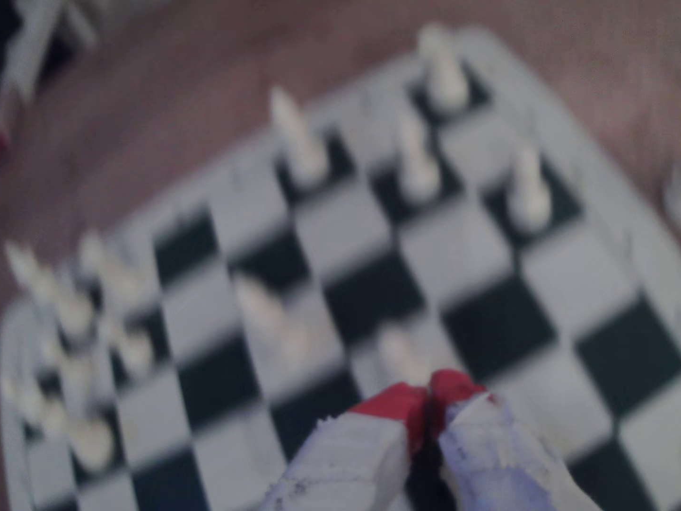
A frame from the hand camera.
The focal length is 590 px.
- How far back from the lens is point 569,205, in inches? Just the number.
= 9.4
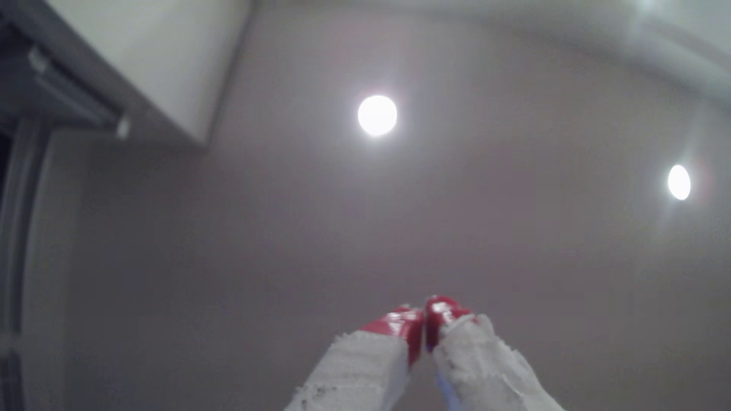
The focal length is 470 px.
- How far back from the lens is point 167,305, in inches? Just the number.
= 25.0
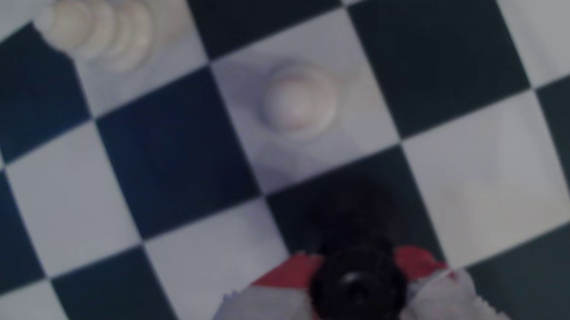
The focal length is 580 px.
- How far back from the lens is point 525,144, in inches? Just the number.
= 5.5
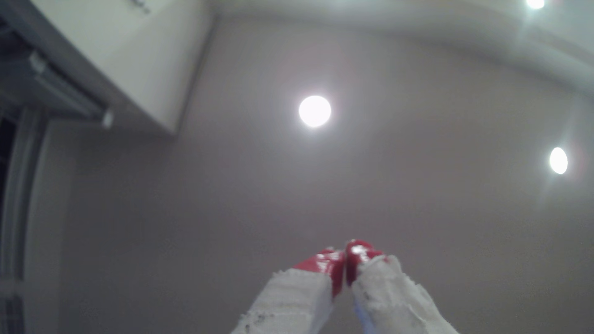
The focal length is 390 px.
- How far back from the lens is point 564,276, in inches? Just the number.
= 34.6
